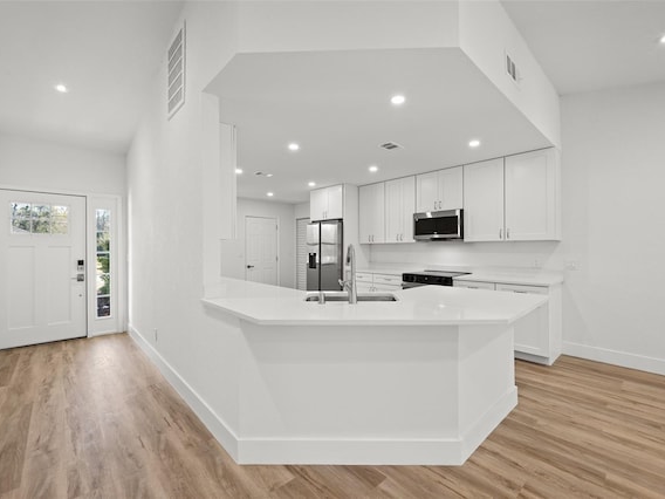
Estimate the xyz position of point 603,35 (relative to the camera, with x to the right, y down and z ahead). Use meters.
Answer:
(2.07, -1.63, 2.44)

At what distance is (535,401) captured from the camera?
2.50m

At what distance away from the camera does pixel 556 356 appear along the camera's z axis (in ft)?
11.2

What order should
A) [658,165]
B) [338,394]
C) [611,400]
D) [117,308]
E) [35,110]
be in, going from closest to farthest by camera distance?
[338,394] → [611,400] → [658,165] → [35,110] → [117,308]

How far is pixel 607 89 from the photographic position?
3.26 m

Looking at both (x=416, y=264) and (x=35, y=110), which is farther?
(x=416, y=264)

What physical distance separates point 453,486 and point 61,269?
5.16m

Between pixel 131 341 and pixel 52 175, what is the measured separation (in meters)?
2.43

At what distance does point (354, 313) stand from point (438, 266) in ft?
11.3

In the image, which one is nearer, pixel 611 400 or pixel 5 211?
pixel 611 400

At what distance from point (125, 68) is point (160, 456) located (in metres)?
3.10

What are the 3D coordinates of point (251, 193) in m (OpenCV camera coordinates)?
(-1.59, -1.09, 6.61)

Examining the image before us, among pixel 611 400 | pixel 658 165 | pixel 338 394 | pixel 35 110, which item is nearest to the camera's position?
pixel 338 394

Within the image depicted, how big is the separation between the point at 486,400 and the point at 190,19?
3211mm

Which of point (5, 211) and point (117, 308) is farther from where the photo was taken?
point (117, 308)

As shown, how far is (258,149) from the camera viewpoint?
366 cm

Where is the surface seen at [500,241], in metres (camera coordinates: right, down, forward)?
(2.13, -0.10, 4.09)

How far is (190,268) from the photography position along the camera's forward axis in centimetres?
249

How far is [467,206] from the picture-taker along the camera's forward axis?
4195 mm

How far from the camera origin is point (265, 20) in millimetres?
1789

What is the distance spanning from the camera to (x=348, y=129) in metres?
3.03

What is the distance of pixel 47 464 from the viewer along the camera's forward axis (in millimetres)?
1938

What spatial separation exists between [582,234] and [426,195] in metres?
1.92
